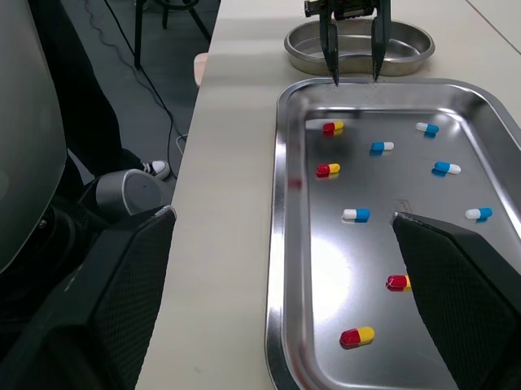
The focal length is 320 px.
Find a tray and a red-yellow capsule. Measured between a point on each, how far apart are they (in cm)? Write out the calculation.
Tray: at (331, 264), depth ≈ 22.3 cm
Red-yellow capsule: at (331, 129), depth ≈ 31.0 cm
Gap in the image plane ≈ 11.5 cm
Depth gap = 31.0 − 22.3 = 8.7 cm
Straight-line distance = √(gap in the image plane² + depth gap²) = √(11.5² + 8.7²) = 14.4 cm
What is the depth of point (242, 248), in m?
0.235
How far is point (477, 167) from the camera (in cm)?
27.4
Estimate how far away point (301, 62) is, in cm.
37.3
